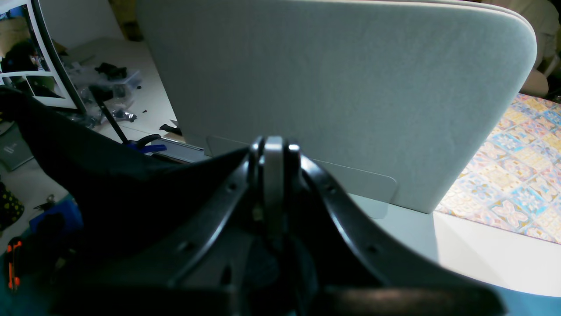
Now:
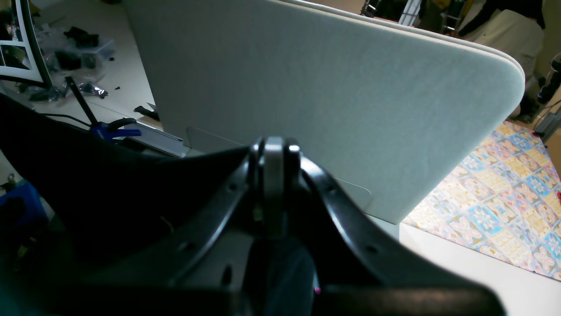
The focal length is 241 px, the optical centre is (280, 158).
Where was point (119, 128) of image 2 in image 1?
[146, 144]
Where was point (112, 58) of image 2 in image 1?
[139, 86]
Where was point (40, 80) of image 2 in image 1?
[74, 107]
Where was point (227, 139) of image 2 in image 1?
[245, 143]
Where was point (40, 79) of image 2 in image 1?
[74, 106]
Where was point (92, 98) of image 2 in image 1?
[123, 123]
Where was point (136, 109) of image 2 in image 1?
[161, 128]
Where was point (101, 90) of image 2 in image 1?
[130, 114]
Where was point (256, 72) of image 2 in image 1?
[263, 71]
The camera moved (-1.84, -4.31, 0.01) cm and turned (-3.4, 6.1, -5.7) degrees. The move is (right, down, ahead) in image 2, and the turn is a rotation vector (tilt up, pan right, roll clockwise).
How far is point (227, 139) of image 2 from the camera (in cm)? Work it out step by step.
In image 1: (245, 143)
Lens distortion: small
Corrected for the turn = (245, 143) rotated by (3.4, -6.1, 5.7) degrees = (220, 123)
Disparity in y = 123 - 139 = -16 px
Pixels from centre = 123 - 158 = -35 px
Depth = (focal length * move down - pixels from centre * move ahead) / disparity = (241 * (-4.31) - (-35) * 0.01) / (-16) = (-1038.71 - (-0.35)) / (-16) = -1038.36 / (-16) = 64.9 cm
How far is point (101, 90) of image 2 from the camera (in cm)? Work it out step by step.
In image 1: (130, 114)
Lens distortion: small
Corrected for the turn = (130, 114) rotated by (3.4, -6.1, 5.7) degrees = (96, 78)
Disparity in y = 78 - 90 = -12 px
Pixels from centre = 78 - 158 = -80 px
Depth = (focal length * move down - pixels from centre * move ahead) / disparity = (241 * (-4.31) - (-80) * 0.01) / (-12) = (-1038.71 - (-0.8)) / (-12) = -1037.91 / (-12) = 86.5 cm
